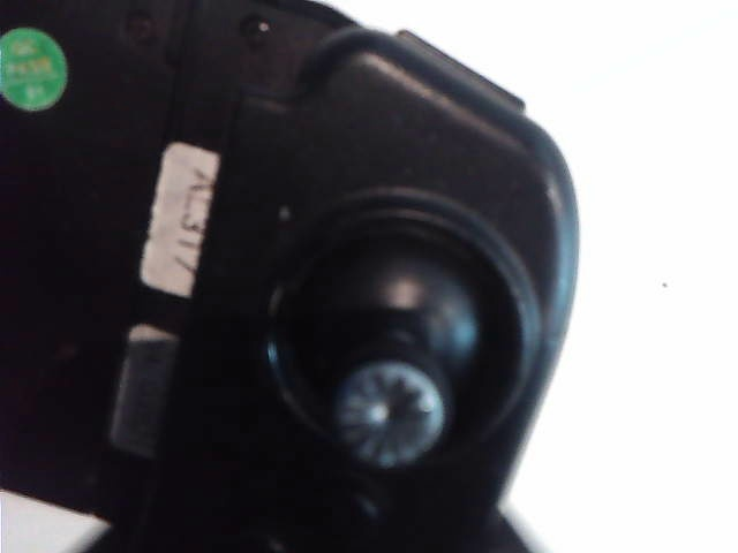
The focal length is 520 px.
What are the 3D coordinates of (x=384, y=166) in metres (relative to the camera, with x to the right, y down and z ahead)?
(0.001, -0.013, 0.061)

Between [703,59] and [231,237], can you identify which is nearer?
[231,237]

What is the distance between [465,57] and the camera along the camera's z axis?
85 millimetres

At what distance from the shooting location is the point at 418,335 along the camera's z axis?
0.060 m

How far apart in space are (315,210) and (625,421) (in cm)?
7.8

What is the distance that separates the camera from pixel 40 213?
0.220 ft

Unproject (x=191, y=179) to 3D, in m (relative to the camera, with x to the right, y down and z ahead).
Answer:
(-0.022, -0.011, 0.062)

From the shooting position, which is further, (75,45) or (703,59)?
(703,59)

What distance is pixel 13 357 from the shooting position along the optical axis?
7.2 cm

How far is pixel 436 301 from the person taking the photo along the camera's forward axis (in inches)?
2.38

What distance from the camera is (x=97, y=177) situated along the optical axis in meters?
0.066

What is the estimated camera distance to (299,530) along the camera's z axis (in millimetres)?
67

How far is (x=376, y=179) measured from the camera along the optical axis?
0.061 meters

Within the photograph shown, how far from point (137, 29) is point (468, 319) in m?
0.051

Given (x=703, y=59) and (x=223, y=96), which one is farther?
(x=703, y=59)

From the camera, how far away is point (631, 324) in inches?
3.78

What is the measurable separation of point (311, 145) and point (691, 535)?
0.366 feet

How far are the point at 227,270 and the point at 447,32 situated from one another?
53 mm

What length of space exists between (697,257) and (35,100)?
0.335 feet

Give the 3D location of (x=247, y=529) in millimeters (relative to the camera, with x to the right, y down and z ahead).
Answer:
(-16, 32, 67)
